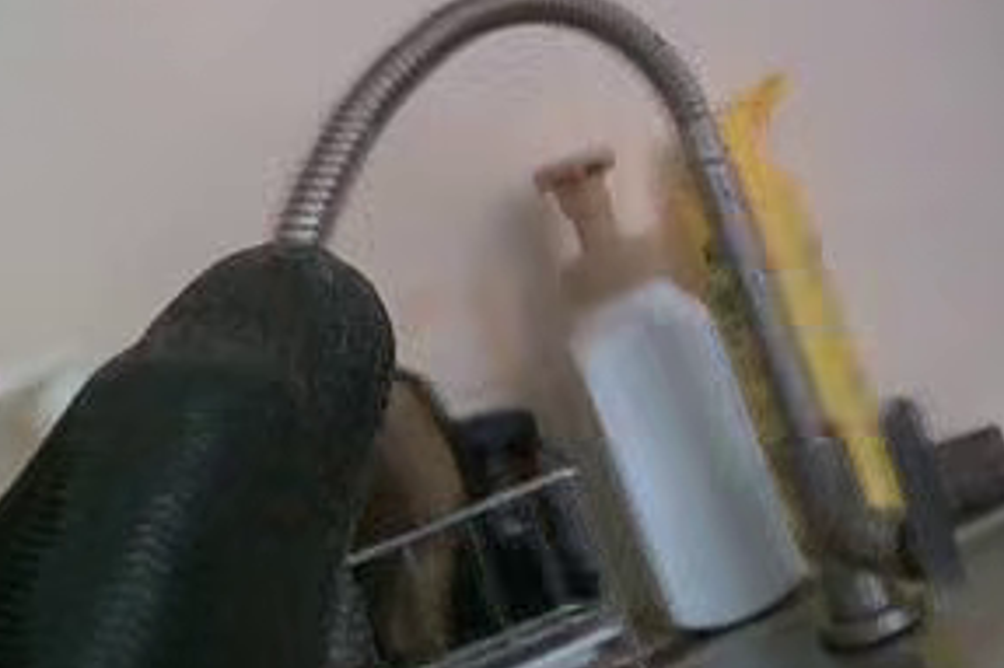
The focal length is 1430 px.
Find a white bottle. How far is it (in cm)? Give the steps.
Location: (704, 505)
Opposite edges: (575, 159), (745, 618)
Apparent size = √((745 - 575)² + (618 - 159)²) = 489 px
Actual size ≈ 18.8 cm
Depth = focal length × actual size / apparent size = 1430 × 18.8 / 489 = 55.0 cm
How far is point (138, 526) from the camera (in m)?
0.064
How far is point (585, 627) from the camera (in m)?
0.525
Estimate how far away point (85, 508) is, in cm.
6.5
